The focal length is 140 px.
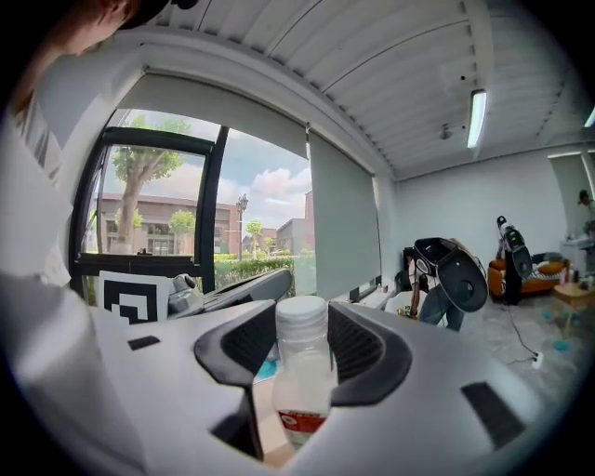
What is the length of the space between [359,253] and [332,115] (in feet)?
5.868

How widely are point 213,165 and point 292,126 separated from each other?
95.6 cm

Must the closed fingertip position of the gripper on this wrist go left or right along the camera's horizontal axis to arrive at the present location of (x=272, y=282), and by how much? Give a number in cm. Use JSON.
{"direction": "left", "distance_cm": 2.4}

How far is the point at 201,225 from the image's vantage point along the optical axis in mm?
736

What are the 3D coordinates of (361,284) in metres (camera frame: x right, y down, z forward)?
(0.801, 0.688, 1.763)

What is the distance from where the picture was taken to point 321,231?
1337 millimetres

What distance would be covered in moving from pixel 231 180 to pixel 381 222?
2477 millimetres

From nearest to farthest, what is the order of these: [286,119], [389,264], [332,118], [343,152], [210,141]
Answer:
[210,141]
[286,119]
[332,118]
[343,152]
[389,264]

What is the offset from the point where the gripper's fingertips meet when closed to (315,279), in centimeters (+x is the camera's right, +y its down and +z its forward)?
(12.9, 35.9, 113.9)

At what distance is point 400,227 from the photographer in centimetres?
282.6

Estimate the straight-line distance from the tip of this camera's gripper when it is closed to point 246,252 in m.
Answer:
0.897

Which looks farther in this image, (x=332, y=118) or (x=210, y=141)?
(x=332, y=118)

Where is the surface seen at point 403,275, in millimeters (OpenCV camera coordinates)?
(1853, 752, 2172)

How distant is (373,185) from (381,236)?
1.020 m

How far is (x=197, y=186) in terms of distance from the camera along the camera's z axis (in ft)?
2.549

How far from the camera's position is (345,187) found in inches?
68.93

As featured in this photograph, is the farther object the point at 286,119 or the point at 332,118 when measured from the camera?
the point at 332,118

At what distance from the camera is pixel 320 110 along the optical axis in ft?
4.231

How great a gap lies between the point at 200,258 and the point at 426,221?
379.2 centimetres

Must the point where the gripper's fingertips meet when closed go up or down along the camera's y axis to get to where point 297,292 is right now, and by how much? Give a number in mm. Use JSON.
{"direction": "down", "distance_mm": 446}

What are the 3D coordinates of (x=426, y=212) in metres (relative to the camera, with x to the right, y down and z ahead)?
(2.744, -0.489, 2.482)

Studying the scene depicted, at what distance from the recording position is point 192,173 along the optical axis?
0.763 metres

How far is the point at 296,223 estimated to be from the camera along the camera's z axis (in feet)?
3.924

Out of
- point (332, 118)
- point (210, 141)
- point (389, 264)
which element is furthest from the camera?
point (389, 264)

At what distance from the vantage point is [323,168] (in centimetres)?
148.2

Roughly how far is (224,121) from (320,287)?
1627mm
